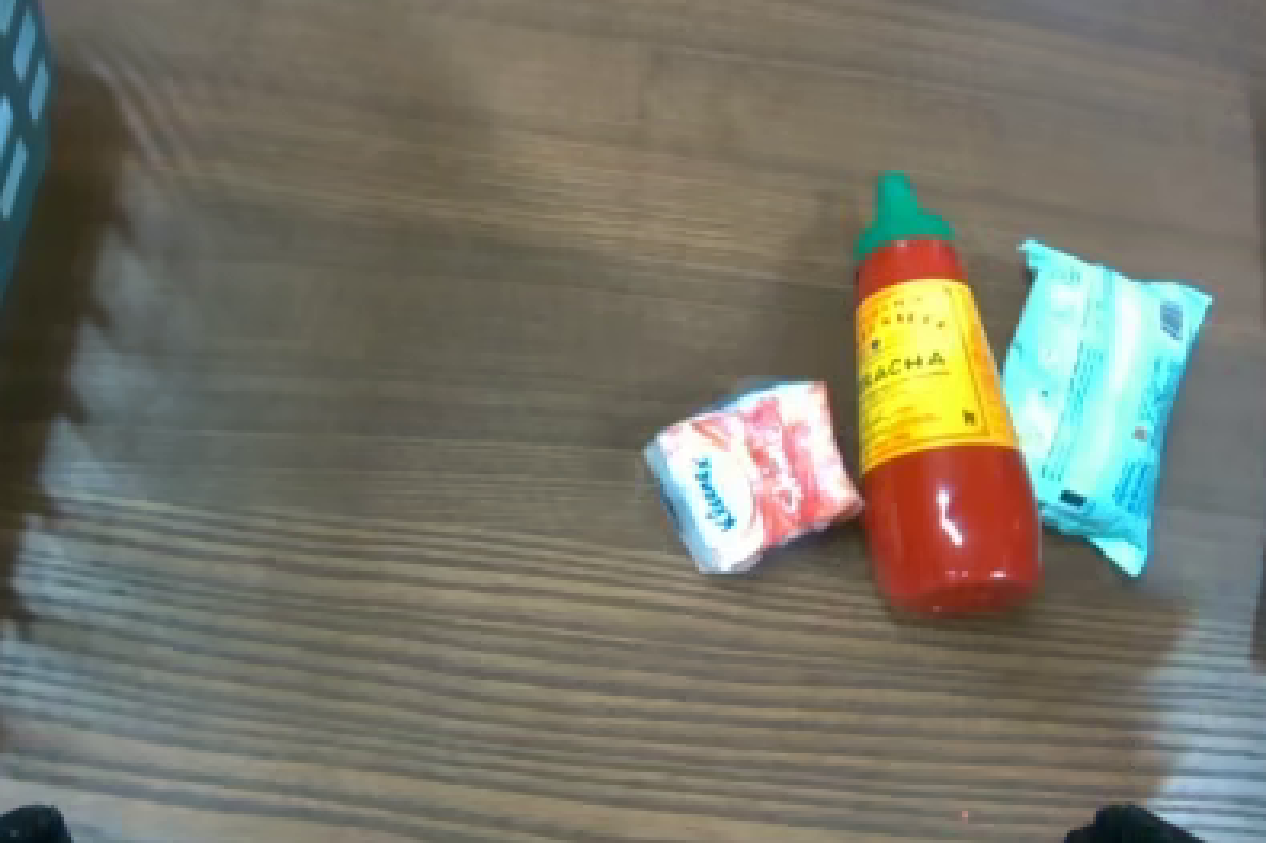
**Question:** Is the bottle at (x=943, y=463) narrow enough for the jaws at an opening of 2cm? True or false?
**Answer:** False.

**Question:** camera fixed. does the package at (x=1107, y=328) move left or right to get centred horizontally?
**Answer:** Left.

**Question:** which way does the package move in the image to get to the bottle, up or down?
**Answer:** Down.

